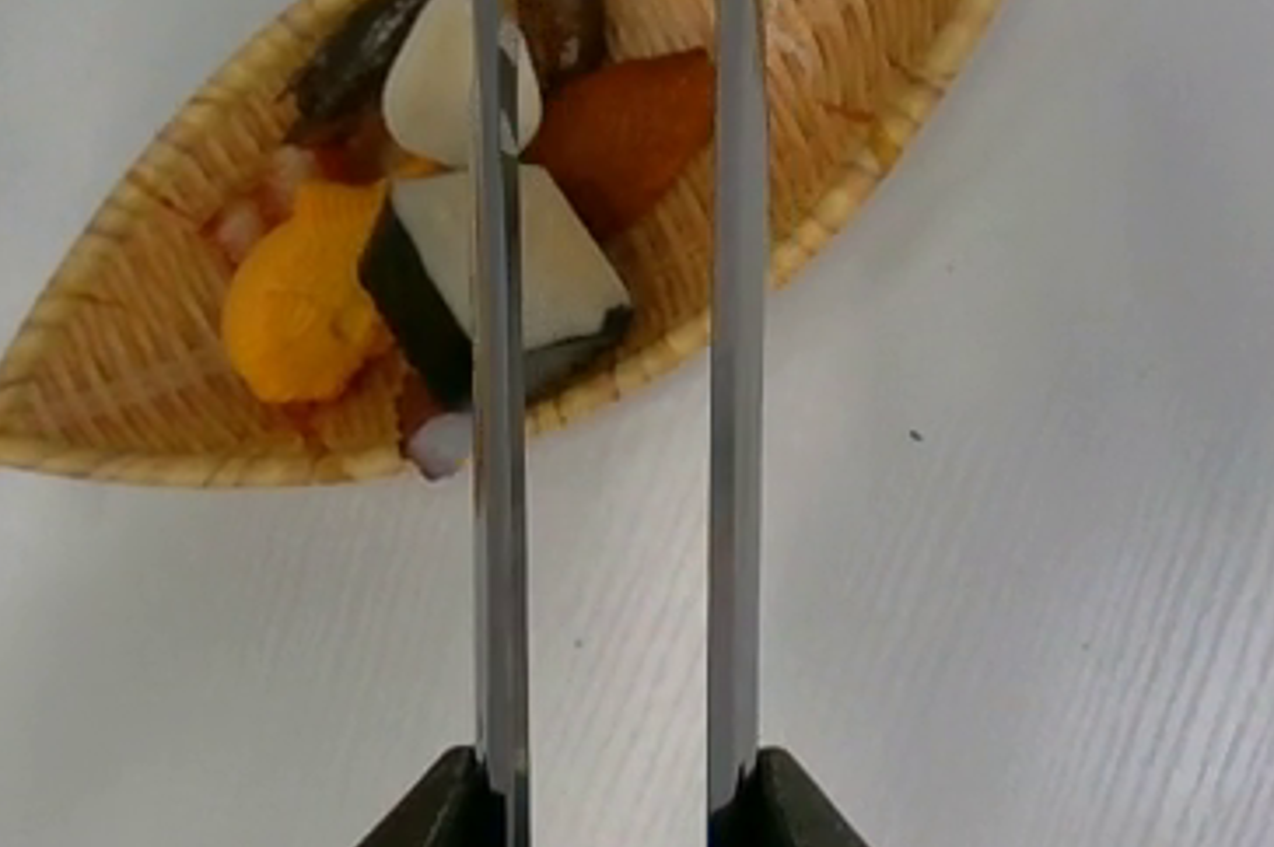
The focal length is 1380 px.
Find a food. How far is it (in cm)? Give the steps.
Position in the image: (624, 134)
Endpoints: (595, 74), (677, 178)
Span in the image = sqrt((677 - 595)^2 + (178 - 74)^2) = 132 px
Physical span ≈ 2.8 cm
Distance from the camera = focal length * physical span / span in the image = 1380 * 2.8 / 132 = 29.3 cm
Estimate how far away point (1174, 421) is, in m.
0.30
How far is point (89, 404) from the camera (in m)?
0.30
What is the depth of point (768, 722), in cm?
31.6
